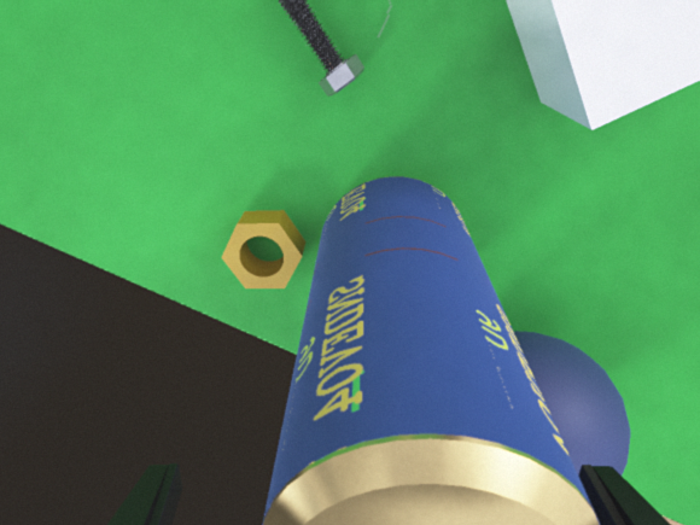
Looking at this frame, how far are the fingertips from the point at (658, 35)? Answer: Approximately 117 millimetres.
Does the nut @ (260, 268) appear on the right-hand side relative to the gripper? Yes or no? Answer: No.
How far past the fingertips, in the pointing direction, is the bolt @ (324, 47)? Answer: Approximately 101 millimetres.
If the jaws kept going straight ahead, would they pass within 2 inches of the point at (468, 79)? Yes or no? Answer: No.
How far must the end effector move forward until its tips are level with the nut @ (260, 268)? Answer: Approximately 106 millimetres.
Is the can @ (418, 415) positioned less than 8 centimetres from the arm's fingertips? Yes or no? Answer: Yes.
